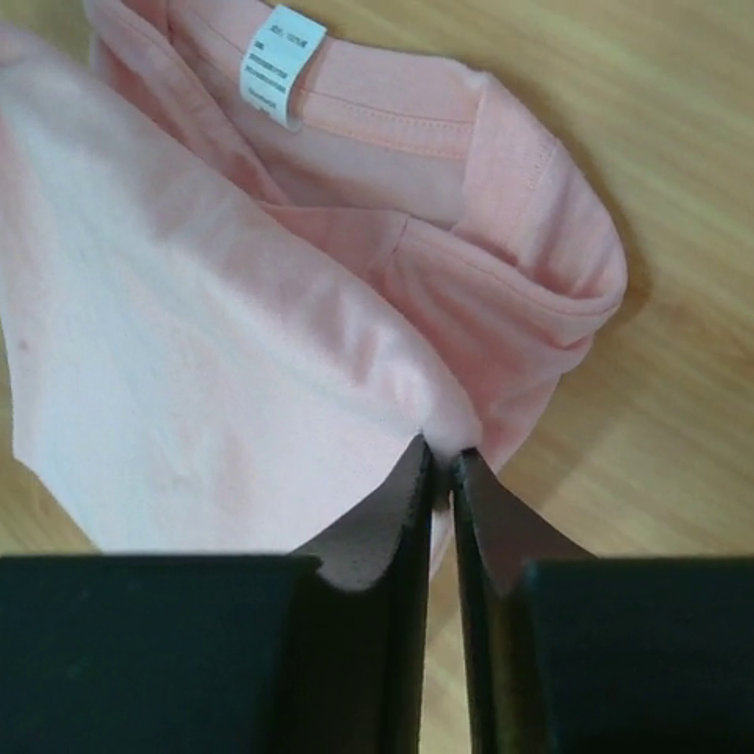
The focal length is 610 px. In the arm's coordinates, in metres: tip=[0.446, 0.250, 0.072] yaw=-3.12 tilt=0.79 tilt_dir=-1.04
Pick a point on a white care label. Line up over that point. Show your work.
White care label: pixel (285, 43)
Where the gripper would land: (443, 456)
Error right in the picture ≈ -0.077 m
Error up in the picture ≈ 0.117 m
Picture right, in the arm's axes = (cos(yaw), sin(yaw)) = (cos(-3.12), sin(-3.12)) = (-1.000, -0.022)
Picture up, in the arm's axes = (-sin(yaw), cos(yaw)) = (0.022, -1.000)
Move = error right · picture right + error up · picture up = -0.077 · (-1.000, -0.022) + 0.117 · (0.022, -1.000) = (0.080, -0.115) m
Target = tip + move = (0.446, 0.250) + (0.080, -0.115) = (0.526, 0.135) m
Length of the move = √(0.080² + (-0.115)²) = 0.140 m
Lined up already (within 0.02 m)? 0.140 ≥ 0.02, so no
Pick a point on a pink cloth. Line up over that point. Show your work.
Pink cloth: pixel (245, 302)
Where the gripper would land: (443, 456)
Error right in the picture ≈ -0.065 m
Error up in the picture ≈ 0.035 m
Picture right, in the arm's axes = (cos(yaw), sin(yaw)) = (cos(-3.12), sin(-3.12)) = (-1.000, -0.022)
Picture up, in the arm's axes = (-sin(yaw), cos(yaw)) = (0.022, -1.000)
Move = error right · picture right + error up · picture up = -0.065 · (-1.000, -0.022) + 0.035 · (0.022, -1.000) = (0.066, -0.034) m
Target = tip + move = (0.446, 0.250) + (0.066, -0.034) = (0.512, 0.216) m
Length of the move = √(0.066² + (-0.034)²) = 0.074 m
Lined up already (within 0.02 m)? 0.074 ≥ 0.02, so no
